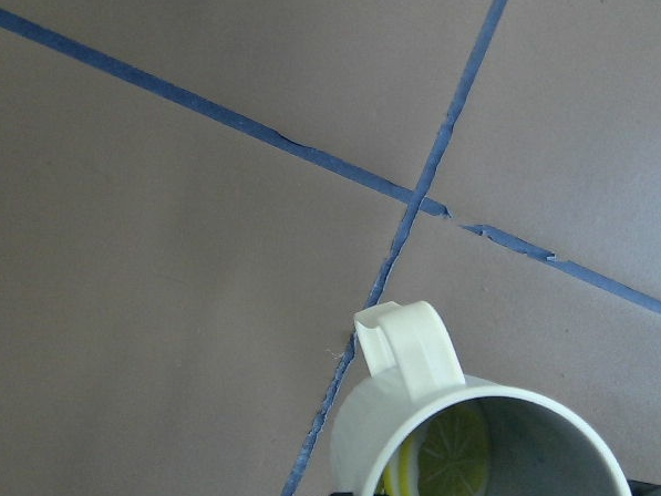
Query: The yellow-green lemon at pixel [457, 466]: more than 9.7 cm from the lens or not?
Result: yes
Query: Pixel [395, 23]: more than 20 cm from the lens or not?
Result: yes
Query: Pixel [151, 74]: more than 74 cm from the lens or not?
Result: no
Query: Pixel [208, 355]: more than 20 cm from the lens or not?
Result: yes
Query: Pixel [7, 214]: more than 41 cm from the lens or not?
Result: no
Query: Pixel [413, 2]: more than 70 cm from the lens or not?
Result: no
